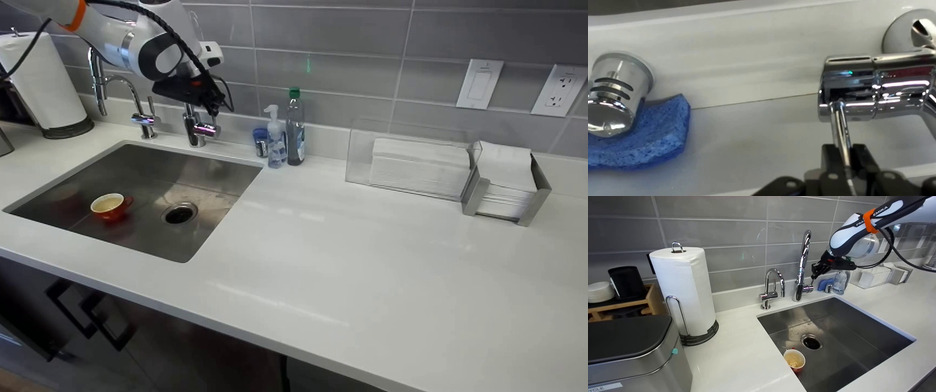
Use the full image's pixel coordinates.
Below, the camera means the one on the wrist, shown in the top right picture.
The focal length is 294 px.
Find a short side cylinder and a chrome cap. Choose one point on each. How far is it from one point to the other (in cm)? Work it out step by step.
Short side cylinder: pixel (871, 89), depth ≈ 20.1 cm
Chrome cap: pixel (605, 110), depth ≈ 20.8 cm
Gap across the image ≈ 18.7 cm
Depth gap = 20.8 - 20.1 = 0.7 cm
Distance = √(gap across the image² + depth gap²) = √(18.7² + 0.7²) = 18.7 cm
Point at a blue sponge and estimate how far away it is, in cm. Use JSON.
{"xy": [663, 126], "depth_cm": 23.8}
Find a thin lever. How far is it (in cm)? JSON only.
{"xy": [839, 124], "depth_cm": 18.9}
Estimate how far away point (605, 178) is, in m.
0.235
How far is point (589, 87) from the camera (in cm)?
20.9
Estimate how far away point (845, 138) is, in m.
0.179
